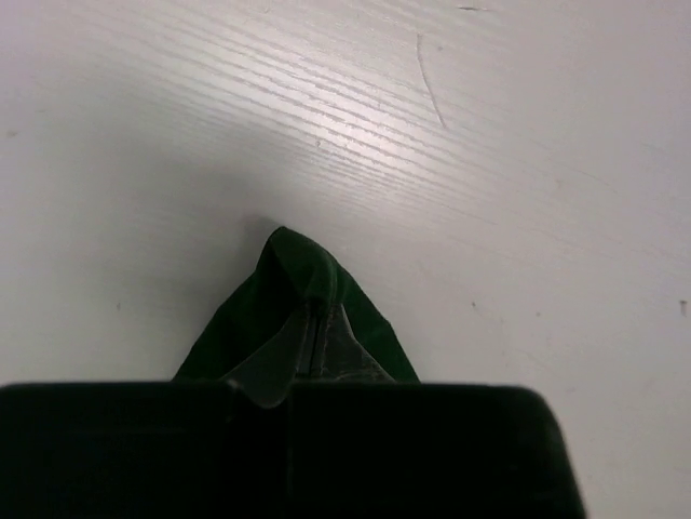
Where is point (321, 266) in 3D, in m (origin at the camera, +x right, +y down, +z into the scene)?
(-0.006, 0.001, 0.167)

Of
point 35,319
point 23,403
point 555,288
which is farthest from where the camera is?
point 555,288

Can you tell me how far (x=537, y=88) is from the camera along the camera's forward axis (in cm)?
18.0

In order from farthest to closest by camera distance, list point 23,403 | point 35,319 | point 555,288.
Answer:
point 555,288 > point 35,319 > point 23,403

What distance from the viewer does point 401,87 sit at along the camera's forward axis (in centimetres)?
17.1

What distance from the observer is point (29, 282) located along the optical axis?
16.8 cm

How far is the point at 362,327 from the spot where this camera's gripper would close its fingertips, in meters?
0.05

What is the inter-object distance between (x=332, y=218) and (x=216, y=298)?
60mm

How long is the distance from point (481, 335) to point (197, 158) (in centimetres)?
15.4

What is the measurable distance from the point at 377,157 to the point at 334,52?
0.04 meters

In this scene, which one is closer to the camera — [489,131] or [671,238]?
[489,131]

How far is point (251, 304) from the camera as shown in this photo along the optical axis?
176 mm

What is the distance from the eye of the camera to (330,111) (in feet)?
0.56

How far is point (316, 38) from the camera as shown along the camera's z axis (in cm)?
16.1

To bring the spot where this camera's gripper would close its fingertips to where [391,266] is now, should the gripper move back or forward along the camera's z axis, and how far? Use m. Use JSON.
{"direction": "forward", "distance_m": 0.042}

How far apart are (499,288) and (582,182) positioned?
0.06m

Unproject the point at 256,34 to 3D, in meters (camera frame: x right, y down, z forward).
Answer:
(-0.030, -0.086, 0.157)

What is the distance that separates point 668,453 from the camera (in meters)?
0.25

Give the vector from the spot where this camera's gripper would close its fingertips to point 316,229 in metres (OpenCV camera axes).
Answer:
(-0.003, -0.031, 0.032)

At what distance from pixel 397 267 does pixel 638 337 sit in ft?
0.47

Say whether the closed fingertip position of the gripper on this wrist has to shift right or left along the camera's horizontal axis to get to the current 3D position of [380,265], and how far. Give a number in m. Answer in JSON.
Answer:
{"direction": "right", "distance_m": 0.025}

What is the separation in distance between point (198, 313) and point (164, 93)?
0.291 ft

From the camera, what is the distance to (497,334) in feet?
0.69

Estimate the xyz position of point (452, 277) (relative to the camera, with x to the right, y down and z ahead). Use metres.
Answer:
(0.054, 0.006, 0.198)

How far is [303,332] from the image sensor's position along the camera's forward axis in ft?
0.36

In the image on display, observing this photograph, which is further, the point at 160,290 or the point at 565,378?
the point at 565,378

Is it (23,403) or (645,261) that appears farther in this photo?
(645,261)
